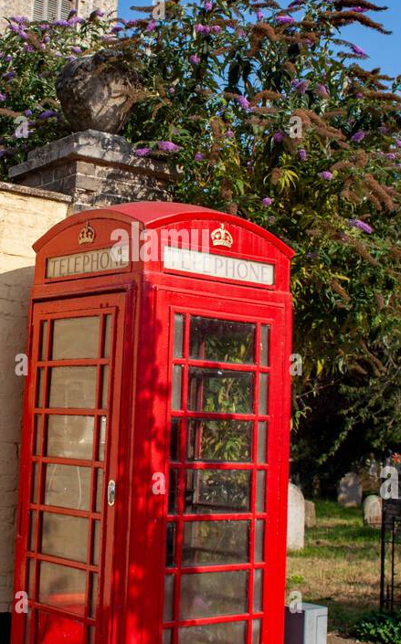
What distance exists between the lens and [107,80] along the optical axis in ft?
20.4

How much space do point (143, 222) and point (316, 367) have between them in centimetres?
342

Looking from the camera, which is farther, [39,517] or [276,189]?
[276,189]

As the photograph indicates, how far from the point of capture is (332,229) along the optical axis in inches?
255

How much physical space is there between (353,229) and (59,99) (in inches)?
88.0

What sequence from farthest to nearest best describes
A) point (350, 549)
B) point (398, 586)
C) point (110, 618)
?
point (350, 549), point (398, 586), point (110, 618)

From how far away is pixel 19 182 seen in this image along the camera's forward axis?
671 centimetres

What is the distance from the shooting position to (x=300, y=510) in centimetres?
1617

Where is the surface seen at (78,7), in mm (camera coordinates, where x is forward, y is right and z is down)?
(54416, -7172, -18435)

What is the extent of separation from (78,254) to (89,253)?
0.39ft

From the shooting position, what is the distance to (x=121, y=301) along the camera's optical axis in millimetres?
4546

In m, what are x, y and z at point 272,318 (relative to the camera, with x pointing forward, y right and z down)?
(5.10, 0.39, -0.02)

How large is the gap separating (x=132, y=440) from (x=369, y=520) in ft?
51.7

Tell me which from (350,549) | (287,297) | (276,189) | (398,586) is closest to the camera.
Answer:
(287,297)

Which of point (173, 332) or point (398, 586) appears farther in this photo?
point (398, 586)

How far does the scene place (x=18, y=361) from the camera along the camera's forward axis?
568 cm

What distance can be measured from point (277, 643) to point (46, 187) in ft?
10.8

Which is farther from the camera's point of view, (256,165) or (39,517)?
(256,165)

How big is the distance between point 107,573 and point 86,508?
38cm

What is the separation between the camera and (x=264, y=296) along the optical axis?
506 centimetres

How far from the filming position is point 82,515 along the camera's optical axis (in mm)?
4710

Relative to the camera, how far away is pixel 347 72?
23.4ft

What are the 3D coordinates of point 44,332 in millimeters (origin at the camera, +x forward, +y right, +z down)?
(5180, -863, 60)
